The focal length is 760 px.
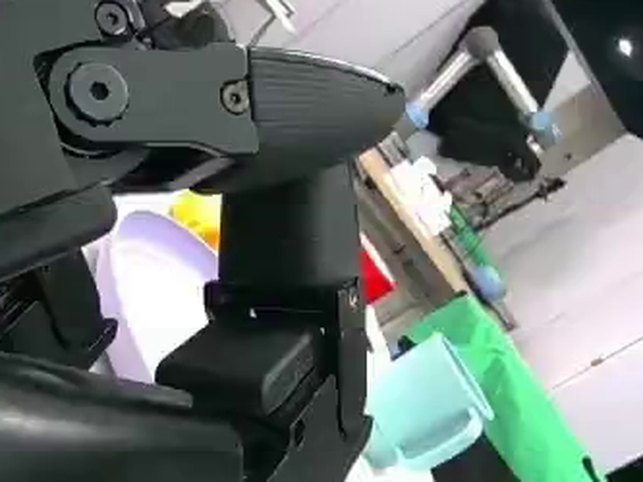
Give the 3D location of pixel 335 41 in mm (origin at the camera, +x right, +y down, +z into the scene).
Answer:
(44, -716, 2766)

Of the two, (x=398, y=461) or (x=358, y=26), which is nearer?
(x=398, y=461)

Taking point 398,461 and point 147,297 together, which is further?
point 398,461

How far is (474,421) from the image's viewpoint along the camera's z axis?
0.550 meters

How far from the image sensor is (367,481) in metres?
0.541

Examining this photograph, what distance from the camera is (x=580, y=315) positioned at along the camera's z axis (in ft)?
8.916

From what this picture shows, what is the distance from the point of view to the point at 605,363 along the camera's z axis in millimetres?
2539

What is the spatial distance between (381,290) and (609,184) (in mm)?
2501

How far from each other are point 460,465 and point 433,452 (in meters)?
0.489

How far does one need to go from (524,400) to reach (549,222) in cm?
219.9

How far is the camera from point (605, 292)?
2.735 meters

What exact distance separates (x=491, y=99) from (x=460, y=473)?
1774mm

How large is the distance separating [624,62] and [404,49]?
2360mm

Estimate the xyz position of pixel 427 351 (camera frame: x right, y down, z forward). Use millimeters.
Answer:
(81, 86, 592)

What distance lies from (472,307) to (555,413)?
209mm

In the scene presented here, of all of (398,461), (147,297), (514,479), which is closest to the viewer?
(147,297)

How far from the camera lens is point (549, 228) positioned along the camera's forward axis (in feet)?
10.340

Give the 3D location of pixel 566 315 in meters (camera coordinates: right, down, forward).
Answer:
(0.861, 0.266, 2.754)

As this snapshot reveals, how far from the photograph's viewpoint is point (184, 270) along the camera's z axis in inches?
17.53

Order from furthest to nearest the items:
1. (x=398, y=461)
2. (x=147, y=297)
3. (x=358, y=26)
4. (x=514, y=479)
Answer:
(x=358, y=26) > (x=514, y=479) > (x=398, y=461) > (x=147, y=297)

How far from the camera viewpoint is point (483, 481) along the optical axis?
97.7 centimetres

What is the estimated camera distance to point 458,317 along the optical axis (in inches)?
49.99

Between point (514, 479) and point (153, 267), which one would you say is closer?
point (153, 267)
